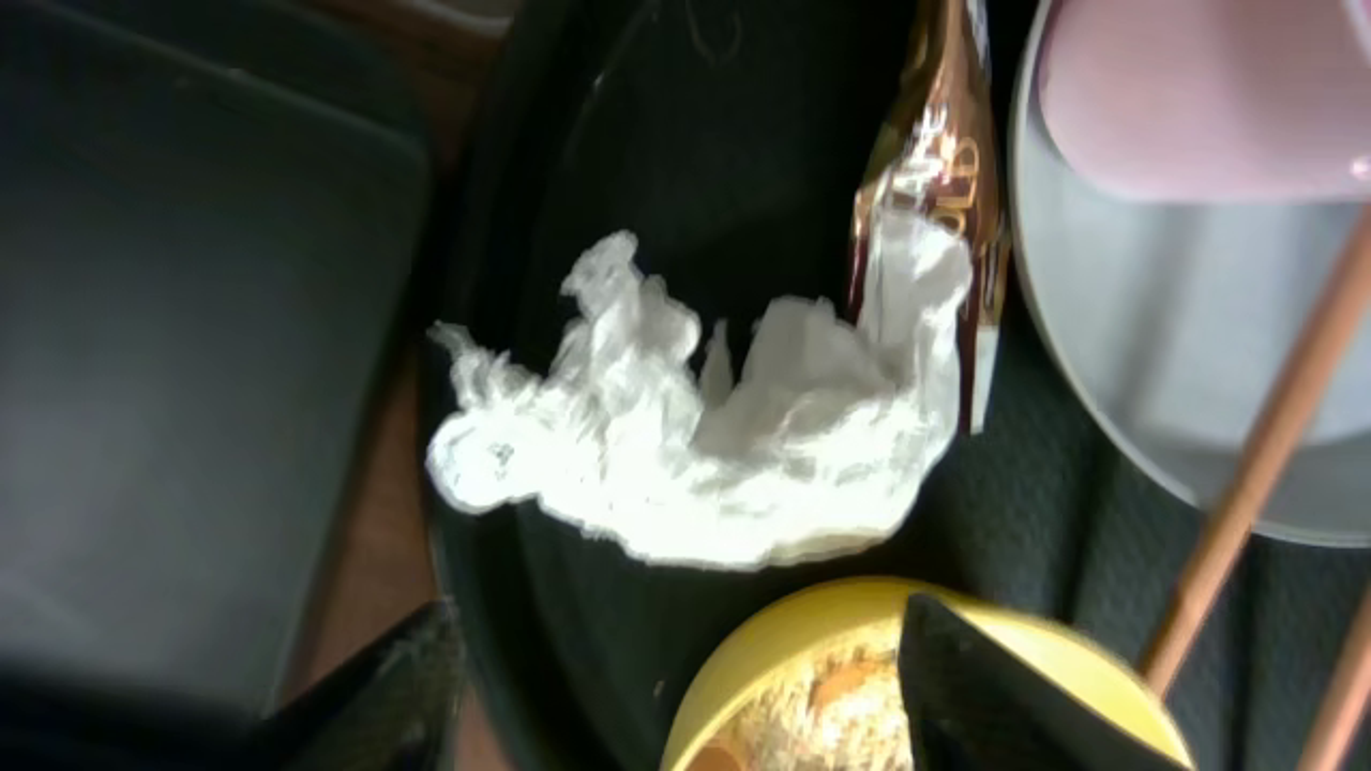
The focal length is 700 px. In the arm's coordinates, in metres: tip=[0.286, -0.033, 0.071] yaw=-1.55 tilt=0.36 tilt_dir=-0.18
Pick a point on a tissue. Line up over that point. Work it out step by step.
Tissue: pixel (744, 474)
Where the gripper would land: (666, 537)
Error right in the image ~ 0.014 m
Error up in the image ~ 0.014 m
Image right, in the arm's axes = (cos(yaw), sin(yaw)) = (cos(-1.55), sin(-1.55)) = (0.021, -1.000)
Image up, in the arm's axes = (-sin(yaw), cos(yaw)) = (1.000, 0.021)
Move = error right * image right + error up * image up = 0.014 * (0.021, -1.000) + 0.014 * (1.000, 0.021) = (0.014, -0.014) m
New position = tip + move = (0.286, -0.033) + (0.014, -0.014) = (0.300, -0.047) m
Length of the move = sqrt(0.014**2 + (-0.014)**2) = 0.01980 m
Already lined up (within 0.02 m)? 0.01980 < 0.02, so yes
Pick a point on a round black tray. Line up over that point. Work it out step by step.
Round black tray: pixel (682, 118)
Where the gripper would land: (666, 537)
Error right in the image ~ 0.005 m
Error up in the image ~ 0.090 m
Image right, in the arm's axes = (cos(yaw), sin(yaw)) = (cos(-1.55), sin(-1.55)) = (0.021, -1.000)
Image up, in the arm's axes = (-sin(yaw), cos(yaw)) = (1.000, 0.021)
Move = error right * image right + error up * image up = 0.005 * (0.021, -1.000) + 0.090 * (1.000, 0.021) = (0.090, -0.003) m
New position = tip + move = (0.286, -0.033) + (0.090, -0.003) = (0.376, -0.036) m
Length of the move = sqrt(0.090**2 + (-0.003)**2) = 0.090 m
Already lined up (within 0.02 m)? 0.090 >= 0.02, so no
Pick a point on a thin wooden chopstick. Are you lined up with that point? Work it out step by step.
Thin wooden chopstick: pixel (1207, 564)
Where the gripper would land: (666, 537)
Error right in the image ~ 0.136 m
Error up in the image ~ -0.015 m
Image right, in the arm's axes = (cos(yaw), sin(yaw)) = (cos(-1.55), sin(-1.55)) = (0.021, -1.000)
Image up, in the arm's axes = (-sin(yaw), cos(yaw)) = (1.000, 0.021)
Move = error right * image right + error up * image up = 0.136 * (0.021, -1.000) + (-0.015) * (1.000, 0.021) = (-0.012, -0.136) m
New position = tip + move = (0.286, -0.033) + (-0.012, -0.136) = (0.274, -0.169) m
Length of the move = sqrt((-0.012)**2 + (-0.136)**2) = 0.137 m
Lined up (within 0.02 m)? 0.137 >= 0.02, so no
